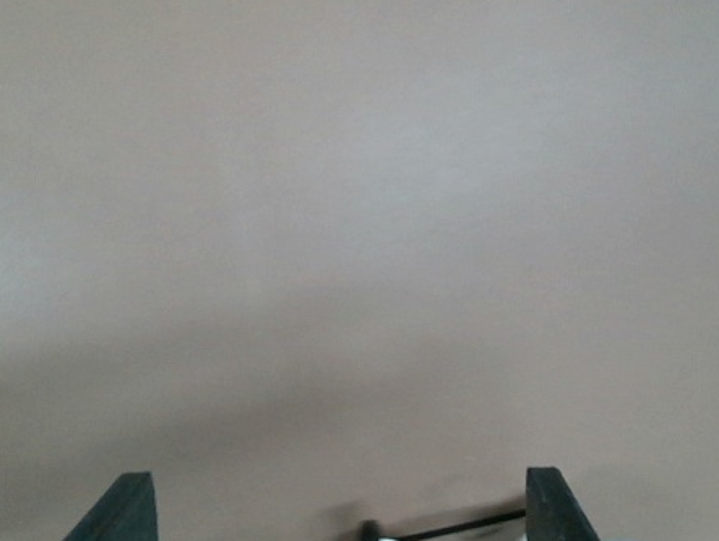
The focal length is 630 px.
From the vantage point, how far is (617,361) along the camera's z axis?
2.015 ft

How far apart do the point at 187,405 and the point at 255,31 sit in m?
0.366

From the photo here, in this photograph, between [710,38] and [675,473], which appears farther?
[675,473]

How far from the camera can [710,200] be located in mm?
596

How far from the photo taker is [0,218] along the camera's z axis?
61.1 centimetres

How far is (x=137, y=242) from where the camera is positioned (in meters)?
0.611

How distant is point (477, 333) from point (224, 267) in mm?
254

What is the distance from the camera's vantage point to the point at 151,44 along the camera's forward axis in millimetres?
591

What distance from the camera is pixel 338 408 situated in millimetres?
625

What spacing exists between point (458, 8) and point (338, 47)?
0.392 feet

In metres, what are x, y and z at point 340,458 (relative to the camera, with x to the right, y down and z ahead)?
(-0.019, 0.187, 0.630)

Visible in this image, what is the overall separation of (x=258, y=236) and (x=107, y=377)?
0.668ft

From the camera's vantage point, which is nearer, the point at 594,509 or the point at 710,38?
the point at 710,38

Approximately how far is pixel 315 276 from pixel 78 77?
293 millimetres

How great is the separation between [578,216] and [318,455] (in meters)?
0.347

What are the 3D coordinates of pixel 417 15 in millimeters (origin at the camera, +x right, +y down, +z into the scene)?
(55, -241, 583)

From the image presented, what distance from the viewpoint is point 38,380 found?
0.626 metres

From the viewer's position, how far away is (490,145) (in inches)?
23.42

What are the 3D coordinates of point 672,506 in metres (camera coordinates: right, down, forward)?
(0.318, 0.239, 0.628)

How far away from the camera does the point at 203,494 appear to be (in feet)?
2.087
